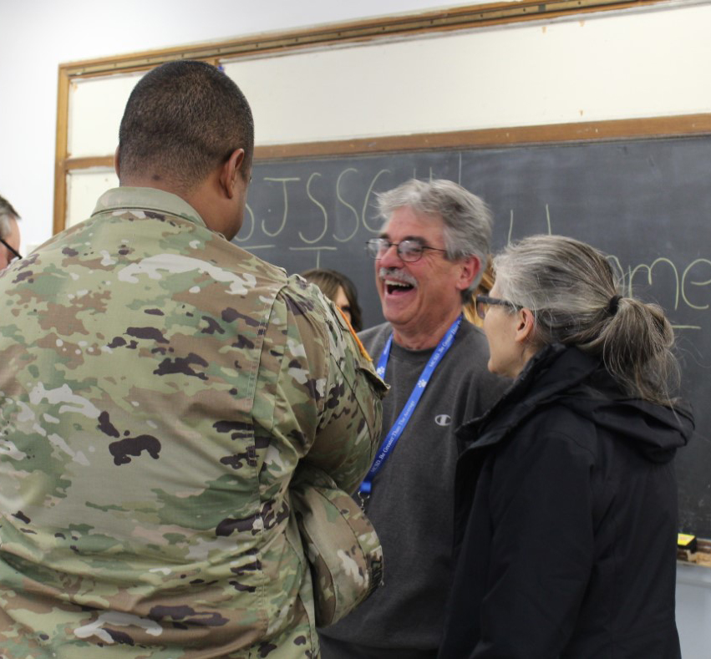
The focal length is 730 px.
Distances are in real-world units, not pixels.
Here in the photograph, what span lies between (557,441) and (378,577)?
0.40 meters

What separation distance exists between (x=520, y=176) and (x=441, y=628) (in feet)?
5.41

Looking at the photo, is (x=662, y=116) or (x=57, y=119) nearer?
(x=662, y=116)

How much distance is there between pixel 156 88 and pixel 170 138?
94 millimetres

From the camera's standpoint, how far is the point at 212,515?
995mm

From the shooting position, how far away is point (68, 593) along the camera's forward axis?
39.0 inches

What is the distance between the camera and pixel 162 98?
113 cm

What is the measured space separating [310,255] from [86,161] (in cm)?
132

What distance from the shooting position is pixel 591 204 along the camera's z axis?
101 inches

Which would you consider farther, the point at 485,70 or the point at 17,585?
the point at 485,70

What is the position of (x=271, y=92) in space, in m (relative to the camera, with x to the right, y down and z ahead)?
(-0.36, -1.03, 3.17)

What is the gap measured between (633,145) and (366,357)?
1.72m

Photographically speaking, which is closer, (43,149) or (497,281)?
(497,281)

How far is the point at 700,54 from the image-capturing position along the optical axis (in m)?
2.40

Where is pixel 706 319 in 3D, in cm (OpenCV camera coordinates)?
(114, -3, 238)

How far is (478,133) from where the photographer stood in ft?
8.95

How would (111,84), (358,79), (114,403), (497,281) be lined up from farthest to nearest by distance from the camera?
(111,84)
(358,79)
(497,281)
(114,403)

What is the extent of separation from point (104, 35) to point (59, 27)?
286 millimetres

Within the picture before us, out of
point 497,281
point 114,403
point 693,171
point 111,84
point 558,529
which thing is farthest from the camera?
point 111,84

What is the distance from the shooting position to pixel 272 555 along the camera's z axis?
41.1 inches

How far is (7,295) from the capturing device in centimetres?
104

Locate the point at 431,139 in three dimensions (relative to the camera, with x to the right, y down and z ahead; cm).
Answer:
(29, -73, 282)

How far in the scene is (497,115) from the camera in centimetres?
271
